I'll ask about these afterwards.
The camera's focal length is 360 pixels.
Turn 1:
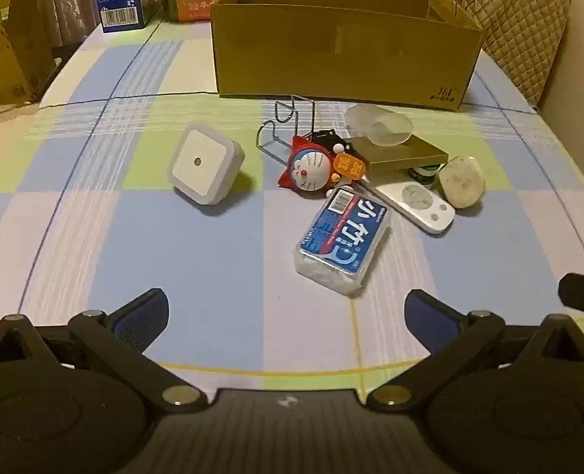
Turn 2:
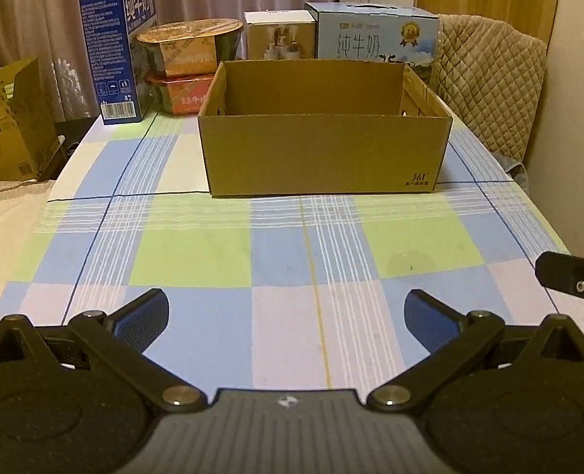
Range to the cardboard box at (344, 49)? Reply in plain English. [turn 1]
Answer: I'd estimate 0.373 meters.
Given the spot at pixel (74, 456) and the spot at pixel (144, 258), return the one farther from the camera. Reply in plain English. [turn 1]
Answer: The spot at pixel (144, 258) is more distant.
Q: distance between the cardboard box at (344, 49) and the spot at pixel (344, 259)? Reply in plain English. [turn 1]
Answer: Around 0.256 meters, point to point.
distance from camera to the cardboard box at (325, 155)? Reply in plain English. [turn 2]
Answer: I'd estimate 0.458 meters.
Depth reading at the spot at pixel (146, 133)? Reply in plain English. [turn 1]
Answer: Depth: 0.387 meters.
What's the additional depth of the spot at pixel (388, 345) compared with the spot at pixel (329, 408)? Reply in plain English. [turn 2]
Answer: Around 0.280 meters deeper.
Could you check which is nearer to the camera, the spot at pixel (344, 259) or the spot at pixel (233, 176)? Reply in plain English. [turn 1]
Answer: The spot at pixel (344, 259), by the look of it.
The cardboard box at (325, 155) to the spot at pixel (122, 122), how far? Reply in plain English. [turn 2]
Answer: About 0.458 meters apart.
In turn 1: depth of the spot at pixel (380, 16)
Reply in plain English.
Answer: Its depth is about 0.333 meters.
